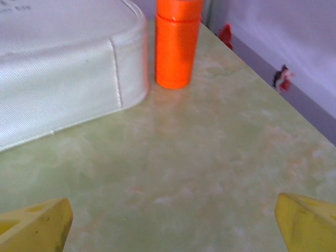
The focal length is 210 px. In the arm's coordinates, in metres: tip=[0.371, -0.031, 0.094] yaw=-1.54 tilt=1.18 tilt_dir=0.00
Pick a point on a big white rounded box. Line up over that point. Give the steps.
Big white rounded box: at (58, 68)
Spot straight below the gripper: (166, 248)
Error right in the picture ≈ -0.095 m
Error up in the picture ≈ 0.117 m
Picture right, in the arm's axes = (cos(yaw), sin(yaw)) = (cos(-1.54), sin(-1.54)) = (0.031, -1.000)
Picture up, in the arm's axes = (-sin(yaw), cos(yaw)) = (1.000, 0.031)
Move = error right × picture right + error up × picture up = -0.095 × (0.031, -1.000) + 0.117 × (1.000, 0.031) = (0.114, 0.099) m
Target = tip + move = (0.371, -0.031) + (0.114, 0.099) = (0.485, 0.068) m
Distance to move = √(0.114² + 0.099²) = 0.151 m
Lined up already (within 0.02 m)? 0.151 ≥ 0.02, so no
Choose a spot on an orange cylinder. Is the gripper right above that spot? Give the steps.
Orange cylinder: at (177, 42)
Spot straight below the gripper: (166, 248)
Error right in the picture ≈ 0.009 m
Error up in the picture ≈ 0.185 m
Picture right, in the arm's axes = (cos(yaw), sin(yaw)) = (cos(-1.54), sin(-1.54)) = (0.031, -1.000)
Picture up, in the arm's axes = (-sin(yaw), cos(yaw)) = (1.000, 0.031)
Move = error right × picture right + error up × picture up = 0.009 × (0.031, -1.000) + 0.185 × (1.000, 0.031) = (0.185, -0.003) m
Target = tip + move = (0.371, -0.031) + (0.185, -0.003) = (0.556, -0.034) m
Distance to move = √(0.185² + (-0.003)²) = 0.185 m
Lined up (within 0.02 m)? 0.185 ≥ 0.02, so no
